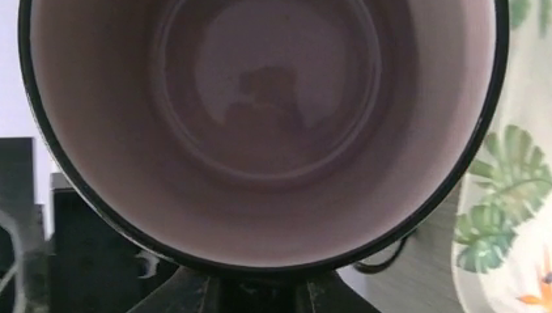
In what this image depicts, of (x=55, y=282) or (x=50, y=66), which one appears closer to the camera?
(x=50, y=66)

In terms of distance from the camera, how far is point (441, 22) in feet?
0.39

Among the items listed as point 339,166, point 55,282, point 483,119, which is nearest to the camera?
point 483,119

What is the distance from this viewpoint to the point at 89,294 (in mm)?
224

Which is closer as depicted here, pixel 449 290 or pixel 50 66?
pixel 50 66

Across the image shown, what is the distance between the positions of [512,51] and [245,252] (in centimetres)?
32.8

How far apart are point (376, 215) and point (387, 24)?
5.2 cm

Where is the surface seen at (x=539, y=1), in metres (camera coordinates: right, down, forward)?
(0.162, -0.095, 0.351)

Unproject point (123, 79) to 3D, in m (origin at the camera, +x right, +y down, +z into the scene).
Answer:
(-0.037, -0.019, 0.138)

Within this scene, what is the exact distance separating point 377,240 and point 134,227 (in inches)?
1.92

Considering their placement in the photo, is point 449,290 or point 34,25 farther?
point 449,290

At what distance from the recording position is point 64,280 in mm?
223

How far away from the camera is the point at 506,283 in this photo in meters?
0.41

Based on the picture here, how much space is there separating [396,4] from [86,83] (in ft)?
0.24

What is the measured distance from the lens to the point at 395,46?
5.53 inches

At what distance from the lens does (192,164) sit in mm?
146

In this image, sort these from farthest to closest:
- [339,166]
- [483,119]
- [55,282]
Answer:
[55,282]
[339,166]
[483,119]

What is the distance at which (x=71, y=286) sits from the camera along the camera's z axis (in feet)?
0.73

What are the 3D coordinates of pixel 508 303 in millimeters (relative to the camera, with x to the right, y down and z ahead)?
(170, 107, 410)

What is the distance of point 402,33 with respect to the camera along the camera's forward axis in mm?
137

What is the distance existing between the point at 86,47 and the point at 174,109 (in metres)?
0.03

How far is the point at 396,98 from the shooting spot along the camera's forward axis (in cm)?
13.9

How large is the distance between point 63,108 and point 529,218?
0.34 m
